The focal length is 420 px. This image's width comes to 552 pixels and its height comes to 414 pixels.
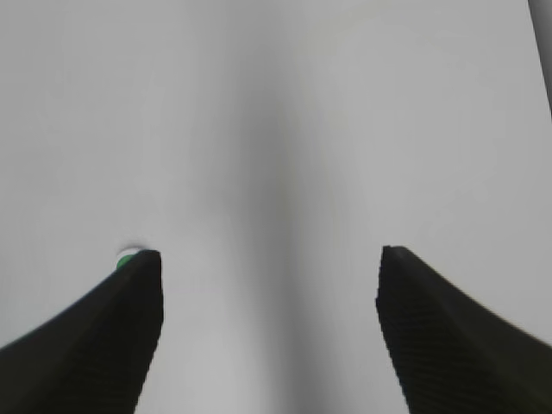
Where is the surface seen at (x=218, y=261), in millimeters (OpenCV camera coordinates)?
(-49, 59, 352)

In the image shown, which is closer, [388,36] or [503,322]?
[503,322]

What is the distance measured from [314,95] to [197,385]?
261mm

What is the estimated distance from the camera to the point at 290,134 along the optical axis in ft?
1.197

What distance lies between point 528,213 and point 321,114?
20.2 cm

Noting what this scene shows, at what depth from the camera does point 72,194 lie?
346mm

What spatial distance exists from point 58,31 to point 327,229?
0.916ft

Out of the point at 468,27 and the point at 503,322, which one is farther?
the point at 468,27

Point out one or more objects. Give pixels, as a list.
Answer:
- cap (128, 257)

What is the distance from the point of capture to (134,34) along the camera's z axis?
0.360 metres

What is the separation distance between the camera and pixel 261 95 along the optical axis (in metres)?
0.365

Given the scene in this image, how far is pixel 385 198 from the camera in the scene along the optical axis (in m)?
0.367

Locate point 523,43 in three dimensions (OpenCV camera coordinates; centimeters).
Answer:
(22.4, -13.5, 38.9)

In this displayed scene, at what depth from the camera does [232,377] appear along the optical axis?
0.346 m

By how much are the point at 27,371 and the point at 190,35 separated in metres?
0.340

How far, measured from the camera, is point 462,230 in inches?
14.58

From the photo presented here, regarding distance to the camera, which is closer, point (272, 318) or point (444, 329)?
point (444, 329)

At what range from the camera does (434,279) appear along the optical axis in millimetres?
97
